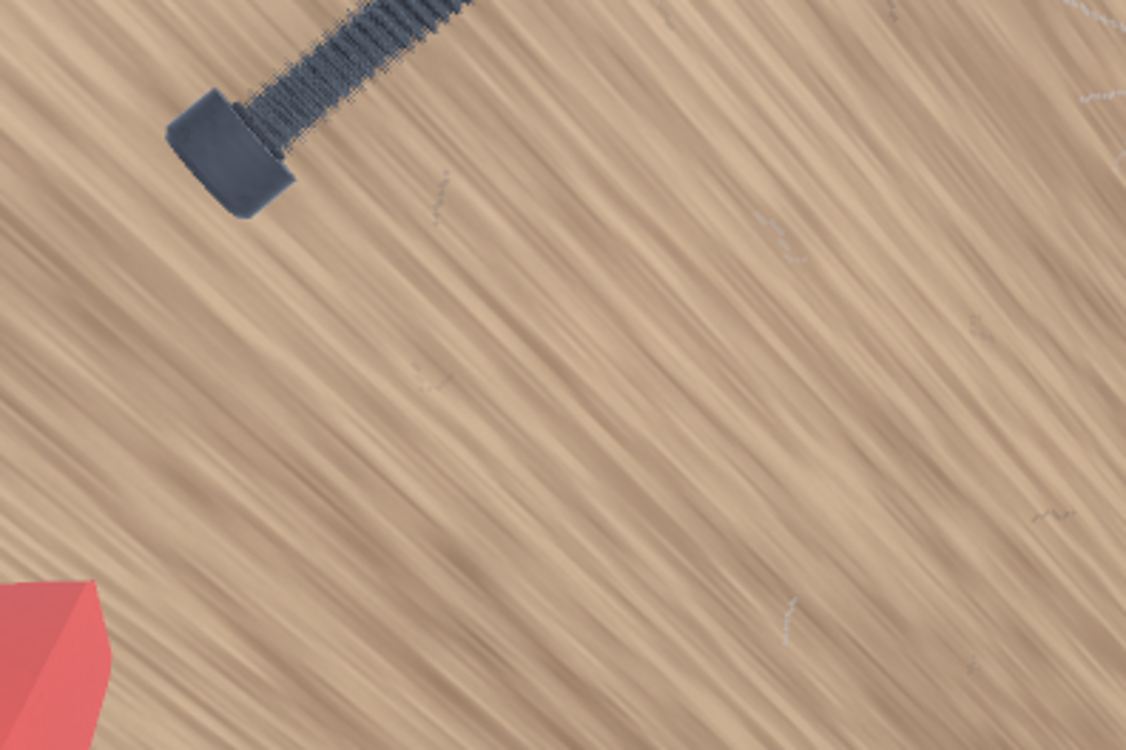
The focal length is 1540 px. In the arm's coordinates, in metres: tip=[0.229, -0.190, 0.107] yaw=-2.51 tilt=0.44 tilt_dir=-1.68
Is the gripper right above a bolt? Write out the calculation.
Bolt: pixel (393, 21)
Spot straight below the gripper: (533, 361)
Gap right in the picture ≈ -0.016 m
Gap up in the picture ≈ 0.040 m
Picture right, in the arm's axes = (cos(yaw), sin(yaw)) = (cos(-2.51), sin(-2.51)) = (-0.807, -0.590)
Picture up, in the arm's axes = (-sin(yaw), cos(yaw)) = (0.590, -0.807)
Move = gap right × picture right + gap up × picture up = -0.016 × (-0.807, -0.590) + 0.040 × (0.590, -0.807) = (0.037, -0.023) m
Goal = tip + move = (0.229, -0.190) + (0.037, -0.023) = (0.266, -0.213) m
Distance to move = √(0.037² + (-0.023)²) = 0.044 m
Lined up (within 0.02 m)? 0.044 ≥ 0.02, so no
